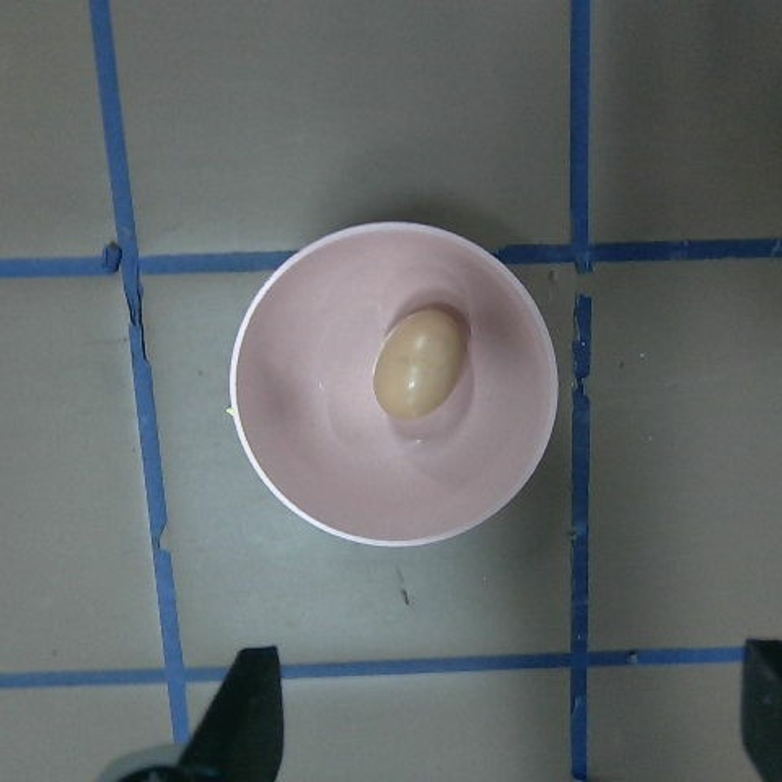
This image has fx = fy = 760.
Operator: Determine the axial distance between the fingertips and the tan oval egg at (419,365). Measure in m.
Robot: About 0.222 meters
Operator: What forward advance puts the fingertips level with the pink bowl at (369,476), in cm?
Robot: About 23.1 centimeters
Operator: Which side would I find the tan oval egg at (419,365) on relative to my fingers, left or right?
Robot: Left
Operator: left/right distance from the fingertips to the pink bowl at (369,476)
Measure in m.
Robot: Left: 0.055 meters
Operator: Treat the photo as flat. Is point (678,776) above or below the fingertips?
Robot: Below
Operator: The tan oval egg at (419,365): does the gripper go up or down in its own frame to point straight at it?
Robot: Up
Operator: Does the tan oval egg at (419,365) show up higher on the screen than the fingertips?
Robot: Yes
